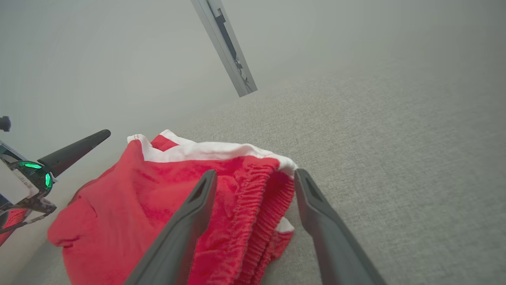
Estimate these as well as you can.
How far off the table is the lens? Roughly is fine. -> The lens's height over the table is 12 cm.
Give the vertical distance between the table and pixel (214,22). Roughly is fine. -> Pixel (214,22) is 11 cm above the table.
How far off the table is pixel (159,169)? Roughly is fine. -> Relative to the table, the height of pixel (159,169) is 3 cm.
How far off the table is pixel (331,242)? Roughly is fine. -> Measured up from the table, pixel (331,242) is at 5 cm.
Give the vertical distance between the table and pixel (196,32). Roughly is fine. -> Measured up from the table, pixel (196,32) is at 11 cm.
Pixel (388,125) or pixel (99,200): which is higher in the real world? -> Of pixel (388,125) and pixel (99,200), pixel (99,200) is higher.
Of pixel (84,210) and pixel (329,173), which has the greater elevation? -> Of pixel (84,210) and pixel (329,173), pixel (84,210) is higher.
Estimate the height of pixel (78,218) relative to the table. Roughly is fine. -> Pixel (78,218) is 3 cm above the table.
